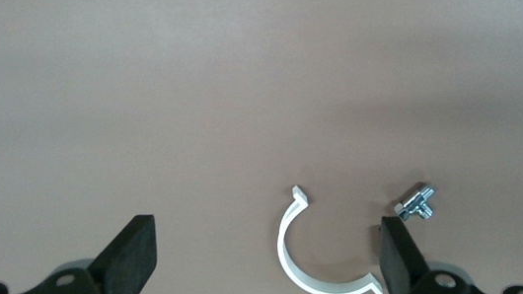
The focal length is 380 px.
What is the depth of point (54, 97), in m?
0.548
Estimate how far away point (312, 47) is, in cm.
51.7
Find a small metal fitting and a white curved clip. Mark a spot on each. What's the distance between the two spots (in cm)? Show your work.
Small metal fitting: at (412, 203), depth ≈ 52.6 cm
White curved clip: at (355, 287), depth ≈ 55.6 cm
Offset across the image ≈ 15.1 cm
Depth offset = 55.6 − 52.6 = 3.0 cm
Total distance = √(offset across the image² + depth offset²) = √(15.1² + 3.0²) = 15.4 cm
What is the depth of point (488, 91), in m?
0.513
